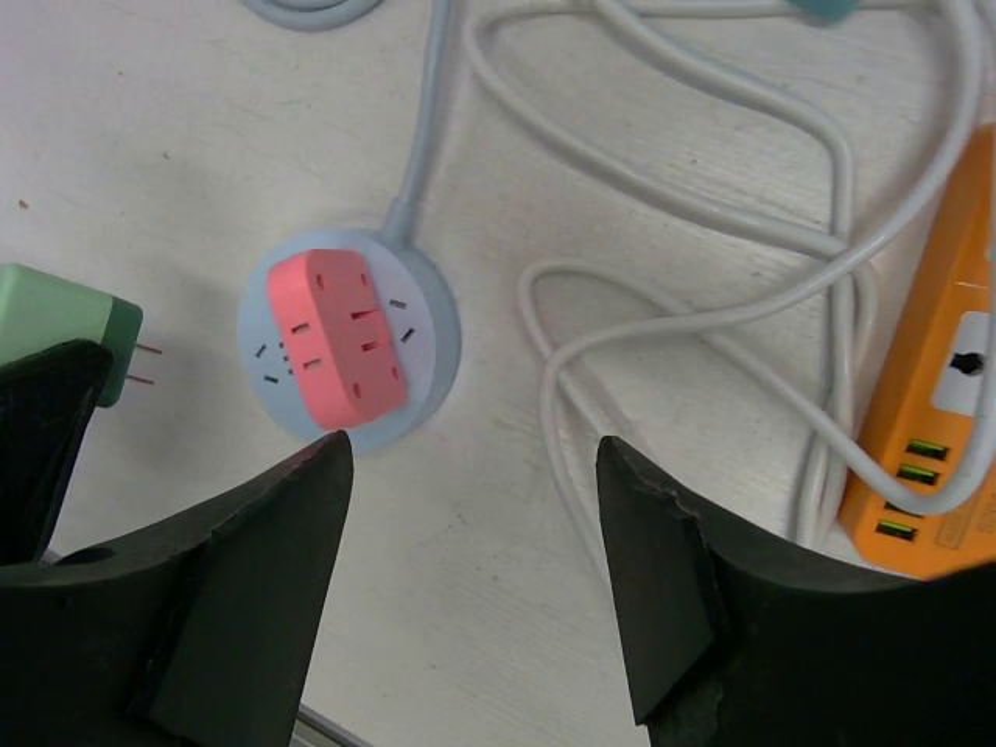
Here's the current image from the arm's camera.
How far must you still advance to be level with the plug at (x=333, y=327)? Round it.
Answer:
approximately 3 in
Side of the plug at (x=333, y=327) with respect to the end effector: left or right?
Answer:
left
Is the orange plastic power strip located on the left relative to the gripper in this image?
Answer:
no
